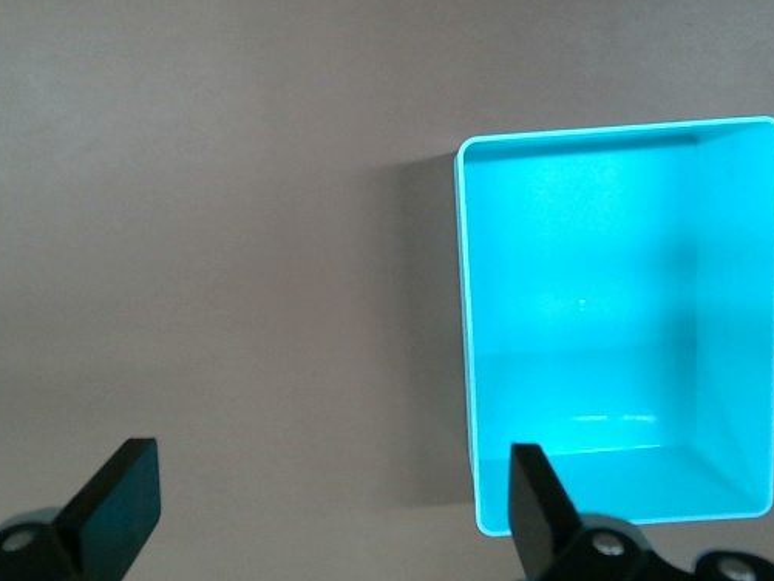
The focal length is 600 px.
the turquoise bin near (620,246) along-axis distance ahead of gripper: 14.7 inches.
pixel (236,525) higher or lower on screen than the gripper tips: Lower.
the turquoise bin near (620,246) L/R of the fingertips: Right.
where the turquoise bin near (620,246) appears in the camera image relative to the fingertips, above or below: Above.
